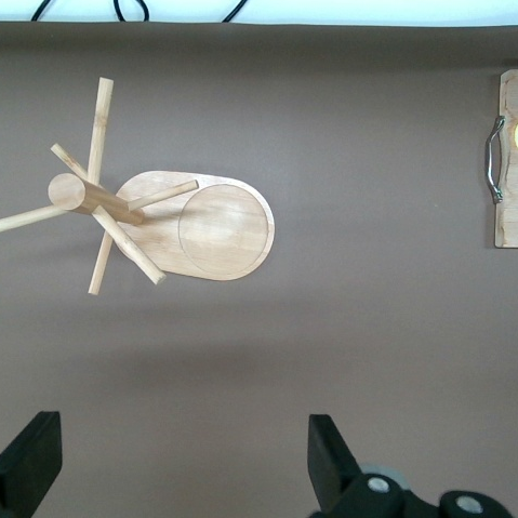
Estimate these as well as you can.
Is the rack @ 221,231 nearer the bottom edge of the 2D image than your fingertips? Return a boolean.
False.

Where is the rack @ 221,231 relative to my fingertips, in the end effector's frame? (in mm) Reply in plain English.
Using the gripper's own axes, the move from the fingertips to the rack @ 221,231 is 20 mm right, 69 mm up and 406 mm forward.

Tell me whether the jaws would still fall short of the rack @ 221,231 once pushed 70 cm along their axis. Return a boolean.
False

